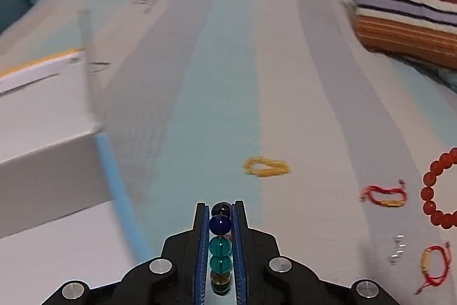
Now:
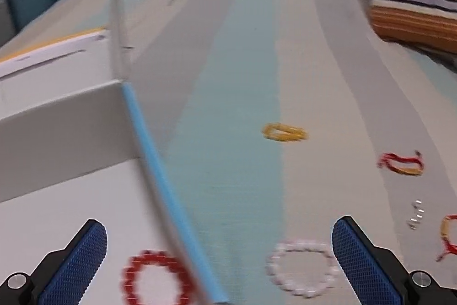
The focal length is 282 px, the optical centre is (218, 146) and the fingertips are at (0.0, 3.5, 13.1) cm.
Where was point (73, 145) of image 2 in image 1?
[50, 193]
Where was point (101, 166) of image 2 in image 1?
[80, 208]
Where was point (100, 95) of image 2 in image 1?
[73, 146]
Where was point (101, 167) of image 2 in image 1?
[81, 209]
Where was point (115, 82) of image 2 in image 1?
[88, 133]
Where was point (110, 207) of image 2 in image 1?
[91, 256]
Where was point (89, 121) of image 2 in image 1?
[66, 167]
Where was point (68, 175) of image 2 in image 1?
[48, 217]
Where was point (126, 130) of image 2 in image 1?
[101, 181]
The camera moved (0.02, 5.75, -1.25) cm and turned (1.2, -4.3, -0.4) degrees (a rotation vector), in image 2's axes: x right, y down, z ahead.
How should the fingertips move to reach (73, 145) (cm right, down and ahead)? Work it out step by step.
Match in image 1: (50, 193)
Lens distortion: too large to triangulate
Depth ≈ 29.5 cm
Right of the camera ≈ -16.7 cm
Down from the camera ≈ -0.1 cm
Offset = (right, down, depth) − fingertips = (-16.7, -0.1, 29.5) − (0.0, 3.5, 13.1) = (-16.7, -3.6, 16.4) cm
Between the fingers? no
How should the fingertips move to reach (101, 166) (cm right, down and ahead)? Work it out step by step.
Match in image 1: (80, 208)
Lens distortion: too large to triangulate
Depth ≈ 33.6 cm
Right of the camera ≈ -14.9 cm
Down from the camera ≈ 2.5 cm
Offset = (right, down, depth) − fingertips = (-14.9, 2.5, 33.6) − (0.0, 3.5, 13.1) = (-14.9, -1.0, 20.5) cm
Between the fingers? no
